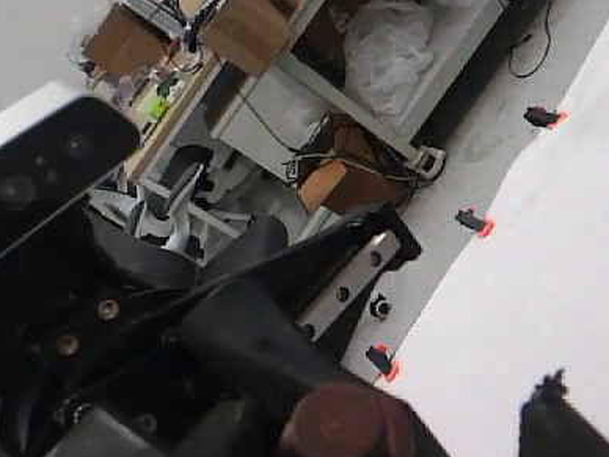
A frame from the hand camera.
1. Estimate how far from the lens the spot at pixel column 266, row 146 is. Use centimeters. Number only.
307.8
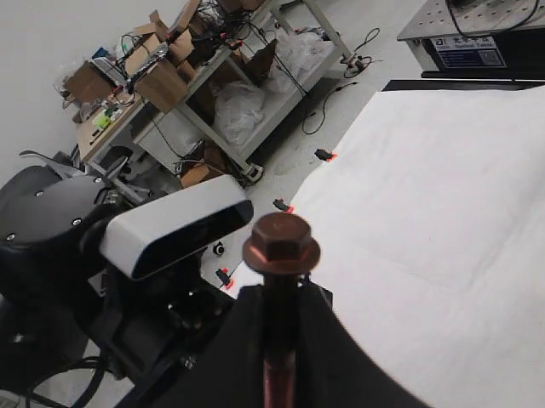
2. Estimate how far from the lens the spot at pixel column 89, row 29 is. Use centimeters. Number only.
352.2
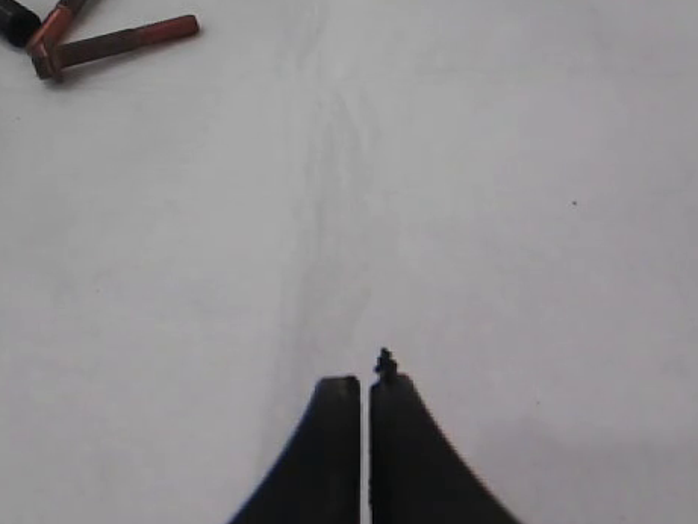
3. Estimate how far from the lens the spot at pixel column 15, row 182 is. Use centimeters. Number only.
30.0
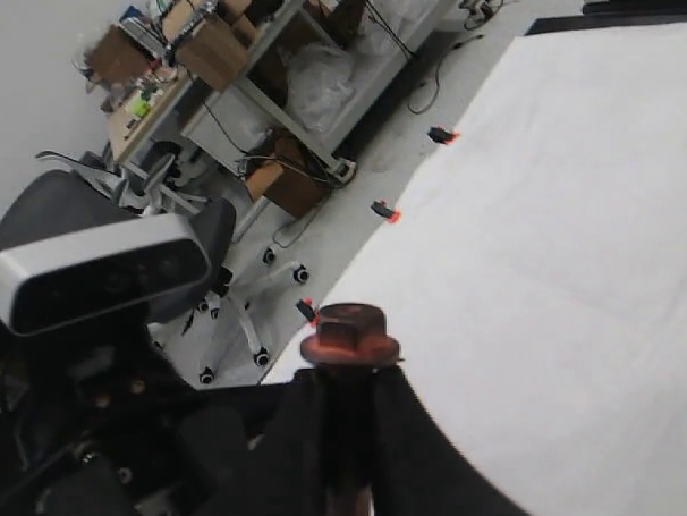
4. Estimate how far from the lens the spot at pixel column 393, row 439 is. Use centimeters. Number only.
8.8
